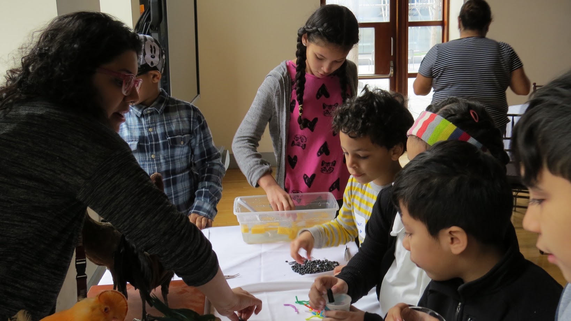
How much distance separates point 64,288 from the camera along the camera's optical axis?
1.92m

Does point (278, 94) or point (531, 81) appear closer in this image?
point (278, 94)

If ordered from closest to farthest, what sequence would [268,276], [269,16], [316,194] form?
[268,276]
[316,194]
[269,16]

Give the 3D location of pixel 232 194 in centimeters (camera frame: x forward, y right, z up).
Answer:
(504, -57, -37)

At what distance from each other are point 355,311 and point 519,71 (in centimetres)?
256

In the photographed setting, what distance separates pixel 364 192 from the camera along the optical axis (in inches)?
65.5

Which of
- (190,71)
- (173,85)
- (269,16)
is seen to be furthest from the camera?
(269,16)

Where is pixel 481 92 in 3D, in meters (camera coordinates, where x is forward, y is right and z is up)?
(3.10, 1.29, 0.45)

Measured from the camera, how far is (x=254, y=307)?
1259 millimetres

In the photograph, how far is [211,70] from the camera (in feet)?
19.5

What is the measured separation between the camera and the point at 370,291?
1442mm

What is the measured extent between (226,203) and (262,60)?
6.88 ft

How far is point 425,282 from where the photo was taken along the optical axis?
1249 millimetres

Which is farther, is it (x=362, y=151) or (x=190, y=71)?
(x=190, y=71)

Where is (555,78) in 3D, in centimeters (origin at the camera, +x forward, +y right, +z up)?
(68, 39, 12)

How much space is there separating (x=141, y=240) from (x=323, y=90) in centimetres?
124

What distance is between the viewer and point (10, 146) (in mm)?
882

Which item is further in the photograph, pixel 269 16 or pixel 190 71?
pixel 269 16

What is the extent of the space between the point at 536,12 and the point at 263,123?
5.42 m

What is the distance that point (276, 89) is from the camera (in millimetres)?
1999

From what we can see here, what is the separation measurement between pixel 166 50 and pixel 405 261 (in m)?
2.73

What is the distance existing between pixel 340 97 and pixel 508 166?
2.17 metres

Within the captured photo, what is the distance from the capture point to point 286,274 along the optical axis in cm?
152
